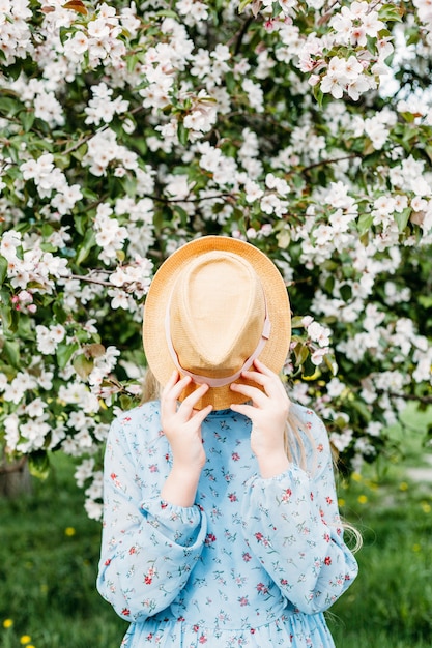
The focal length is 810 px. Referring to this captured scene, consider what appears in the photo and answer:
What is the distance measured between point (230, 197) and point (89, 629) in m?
2.15

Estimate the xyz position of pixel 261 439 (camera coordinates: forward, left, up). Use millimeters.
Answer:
(1601, -90, -228)

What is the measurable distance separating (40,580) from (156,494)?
9.97 ft

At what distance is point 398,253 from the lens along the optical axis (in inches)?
119

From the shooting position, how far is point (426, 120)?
2629 mm

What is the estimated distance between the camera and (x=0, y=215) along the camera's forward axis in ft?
8.52

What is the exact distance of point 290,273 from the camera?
2.83m

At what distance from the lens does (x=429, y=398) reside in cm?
328

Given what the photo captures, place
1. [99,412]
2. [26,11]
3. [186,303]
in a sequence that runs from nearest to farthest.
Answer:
[186,303]
[26,11]
[99,412]

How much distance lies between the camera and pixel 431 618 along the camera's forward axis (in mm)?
3697

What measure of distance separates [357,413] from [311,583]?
1483 mm

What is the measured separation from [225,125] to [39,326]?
1.22 meters

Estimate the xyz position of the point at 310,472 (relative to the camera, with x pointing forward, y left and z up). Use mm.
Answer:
(1757, -204, -322)

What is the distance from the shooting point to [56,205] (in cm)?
258

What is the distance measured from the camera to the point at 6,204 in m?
2.81

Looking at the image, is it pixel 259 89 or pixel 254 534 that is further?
pixel 259 89

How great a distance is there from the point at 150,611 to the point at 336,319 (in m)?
1.58

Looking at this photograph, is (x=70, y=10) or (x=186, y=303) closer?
(x=186, y=303)

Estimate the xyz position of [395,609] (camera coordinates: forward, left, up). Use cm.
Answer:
(383, -85, -135)

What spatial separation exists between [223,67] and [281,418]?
1668 mm

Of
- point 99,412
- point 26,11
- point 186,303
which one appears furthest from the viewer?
point 99,412

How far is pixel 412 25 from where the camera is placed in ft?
9.57

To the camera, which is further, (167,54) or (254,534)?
(167,54)
